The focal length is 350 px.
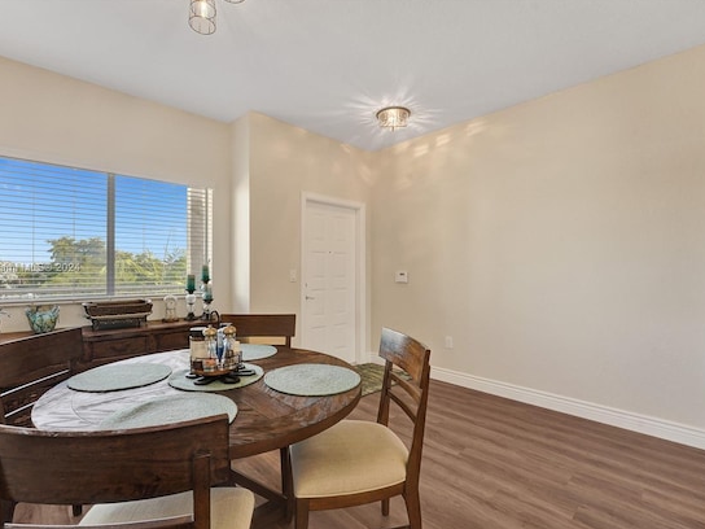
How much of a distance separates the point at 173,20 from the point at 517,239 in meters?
3.17

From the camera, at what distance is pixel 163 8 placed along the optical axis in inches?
78.0

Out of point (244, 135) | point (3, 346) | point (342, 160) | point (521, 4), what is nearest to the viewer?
point (3, 346)

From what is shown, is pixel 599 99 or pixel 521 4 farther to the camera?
pixel 599 99

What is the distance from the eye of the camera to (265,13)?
2.05 metres

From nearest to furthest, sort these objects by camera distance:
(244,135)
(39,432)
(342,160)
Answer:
(39,432), (244,135), (342,160)

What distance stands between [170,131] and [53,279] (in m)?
1.61

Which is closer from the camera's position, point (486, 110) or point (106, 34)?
point (106, 34)

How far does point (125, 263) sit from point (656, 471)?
405 cm

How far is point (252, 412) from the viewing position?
3.59 ft

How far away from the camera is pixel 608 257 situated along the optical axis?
2858 millimetres

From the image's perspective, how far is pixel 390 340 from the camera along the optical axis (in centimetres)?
167

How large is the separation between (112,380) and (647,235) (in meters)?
3.47

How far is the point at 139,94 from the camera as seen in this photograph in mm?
2899

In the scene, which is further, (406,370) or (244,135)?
(244,135)

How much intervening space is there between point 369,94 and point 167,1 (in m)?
1.63

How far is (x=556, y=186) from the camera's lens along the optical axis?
3.11 m

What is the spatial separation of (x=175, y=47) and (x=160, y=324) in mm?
2075

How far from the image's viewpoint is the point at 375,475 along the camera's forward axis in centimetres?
127

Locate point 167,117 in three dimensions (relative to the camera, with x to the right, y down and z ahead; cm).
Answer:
(-173, -137, 313)

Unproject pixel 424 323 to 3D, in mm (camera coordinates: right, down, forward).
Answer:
(794, 671, 3987)

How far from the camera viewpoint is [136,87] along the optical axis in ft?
9.18

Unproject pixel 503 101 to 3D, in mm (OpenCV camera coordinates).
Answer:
(1347, -1470, 3264)
